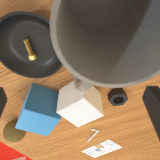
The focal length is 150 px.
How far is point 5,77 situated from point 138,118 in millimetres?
243

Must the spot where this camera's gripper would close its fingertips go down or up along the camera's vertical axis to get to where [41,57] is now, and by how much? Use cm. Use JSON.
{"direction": "up", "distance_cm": 3.6}

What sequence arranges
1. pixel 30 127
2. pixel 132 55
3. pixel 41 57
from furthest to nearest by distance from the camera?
pixel 30 127 > pixel 41 57 > pixel 132 55

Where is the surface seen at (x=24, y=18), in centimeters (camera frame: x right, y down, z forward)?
(-5.7, -6.3, 15.3)

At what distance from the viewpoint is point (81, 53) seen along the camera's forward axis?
0.111 metres

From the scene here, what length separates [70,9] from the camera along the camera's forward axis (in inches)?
6.00

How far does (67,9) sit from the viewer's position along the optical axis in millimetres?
136

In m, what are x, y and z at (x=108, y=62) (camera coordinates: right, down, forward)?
(0.022, -0.013, 0.115)

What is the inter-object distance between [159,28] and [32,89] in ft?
0.557

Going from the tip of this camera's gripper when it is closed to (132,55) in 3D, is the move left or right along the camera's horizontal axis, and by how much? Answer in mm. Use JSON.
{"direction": "right", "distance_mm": 43}

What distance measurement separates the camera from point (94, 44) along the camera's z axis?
0.440 feet

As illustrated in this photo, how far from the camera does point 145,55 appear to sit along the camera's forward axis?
0.342ft

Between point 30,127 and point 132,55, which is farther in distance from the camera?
point 30,127

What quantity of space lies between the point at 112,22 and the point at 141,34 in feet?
0.172

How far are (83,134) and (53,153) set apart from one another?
0.120 m

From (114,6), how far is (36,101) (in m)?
0.147

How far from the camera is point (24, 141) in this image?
33.8cm

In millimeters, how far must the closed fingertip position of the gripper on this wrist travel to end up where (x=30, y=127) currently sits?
148

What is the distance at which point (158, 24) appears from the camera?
10.4cm

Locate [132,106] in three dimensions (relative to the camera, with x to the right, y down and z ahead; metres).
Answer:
(0.092, 0.047, 0.263)

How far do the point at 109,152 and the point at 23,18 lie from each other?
1.184 feet

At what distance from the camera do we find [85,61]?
4.19 inches

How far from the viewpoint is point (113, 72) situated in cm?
10.5

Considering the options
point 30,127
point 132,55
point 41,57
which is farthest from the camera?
point 30,127

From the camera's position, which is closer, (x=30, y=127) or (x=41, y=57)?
(x=41, y=57)
